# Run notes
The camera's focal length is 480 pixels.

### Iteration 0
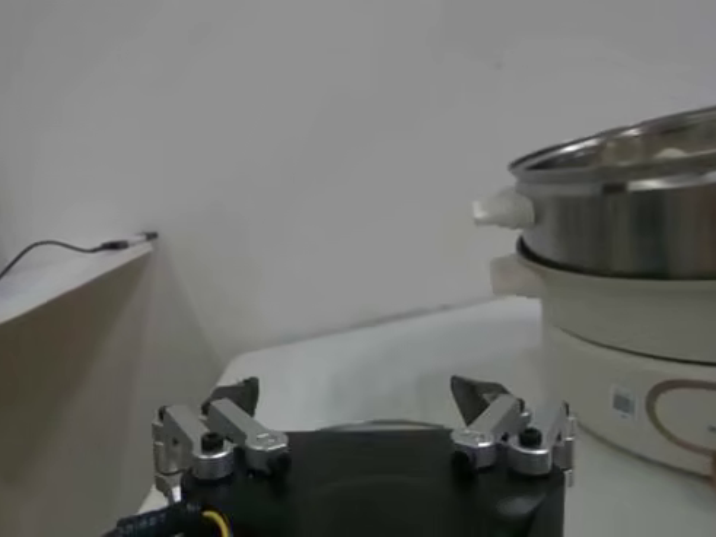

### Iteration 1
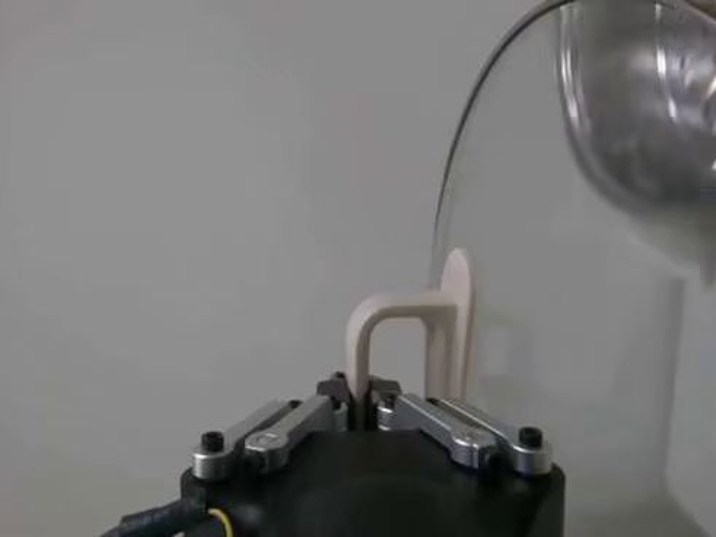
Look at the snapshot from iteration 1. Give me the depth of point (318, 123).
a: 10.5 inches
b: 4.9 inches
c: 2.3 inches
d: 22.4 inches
d
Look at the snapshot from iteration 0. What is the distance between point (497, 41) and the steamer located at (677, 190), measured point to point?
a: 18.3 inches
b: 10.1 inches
a
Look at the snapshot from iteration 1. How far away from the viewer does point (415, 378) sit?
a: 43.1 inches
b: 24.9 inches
b
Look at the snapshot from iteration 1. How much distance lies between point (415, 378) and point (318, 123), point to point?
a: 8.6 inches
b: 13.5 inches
b
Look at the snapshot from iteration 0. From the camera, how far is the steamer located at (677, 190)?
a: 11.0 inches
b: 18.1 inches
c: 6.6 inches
a
